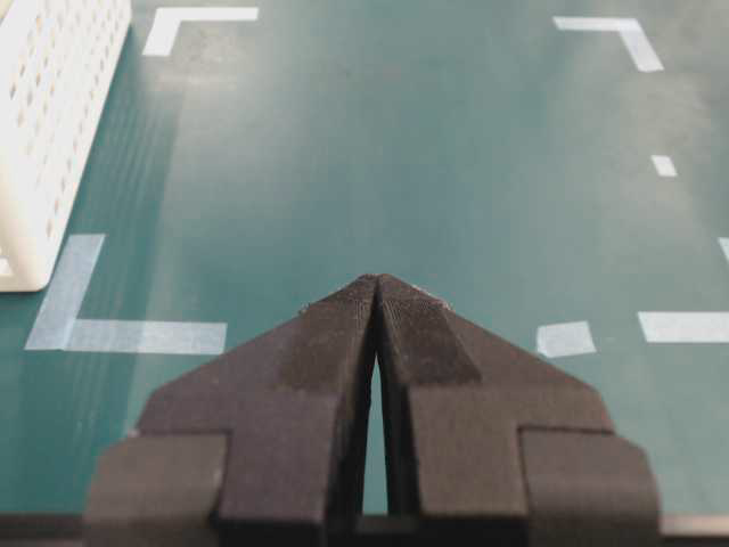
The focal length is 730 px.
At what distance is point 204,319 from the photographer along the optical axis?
1.085 ft

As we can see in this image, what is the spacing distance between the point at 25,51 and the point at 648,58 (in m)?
0.399

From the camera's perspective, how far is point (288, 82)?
46.2 cm

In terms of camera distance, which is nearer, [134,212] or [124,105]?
[134,212]

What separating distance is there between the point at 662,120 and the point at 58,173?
0.354 m

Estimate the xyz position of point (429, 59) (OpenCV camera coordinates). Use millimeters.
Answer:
(53, -140, 487)

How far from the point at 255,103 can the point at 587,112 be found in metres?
0.207

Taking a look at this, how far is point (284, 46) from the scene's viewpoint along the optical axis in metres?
0.491

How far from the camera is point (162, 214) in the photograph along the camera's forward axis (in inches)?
14.82

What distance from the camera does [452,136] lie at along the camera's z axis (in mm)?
431

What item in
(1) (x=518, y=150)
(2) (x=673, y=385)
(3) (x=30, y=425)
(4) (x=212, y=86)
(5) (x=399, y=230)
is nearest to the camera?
(3) (x=30, y=425)

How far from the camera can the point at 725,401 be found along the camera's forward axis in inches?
12.26

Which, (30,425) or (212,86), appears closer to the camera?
(30,425)

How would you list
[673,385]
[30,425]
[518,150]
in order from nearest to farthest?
[30,425] < [673,385] < [518,150]

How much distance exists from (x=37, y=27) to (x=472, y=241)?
22.7 centimetres

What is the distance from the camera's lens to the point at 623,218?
0.388m

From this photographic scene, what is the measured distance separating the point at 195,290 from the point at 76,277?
0.188 feet

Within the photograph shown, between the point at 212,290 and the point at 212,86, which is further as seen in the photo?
the point at 212,86

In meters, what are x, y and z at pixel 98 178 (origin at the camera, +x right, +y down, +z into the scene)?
(-0.137, -0.049, 0.394)

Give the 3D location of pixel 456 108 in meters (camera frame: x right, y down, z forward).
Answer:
(0.065, -0.099, 0.450)

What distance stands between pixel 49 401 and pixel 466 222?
8.56 inches

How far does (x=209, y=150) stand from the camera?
0.413 metres

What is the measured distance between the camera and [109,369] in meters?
0.310
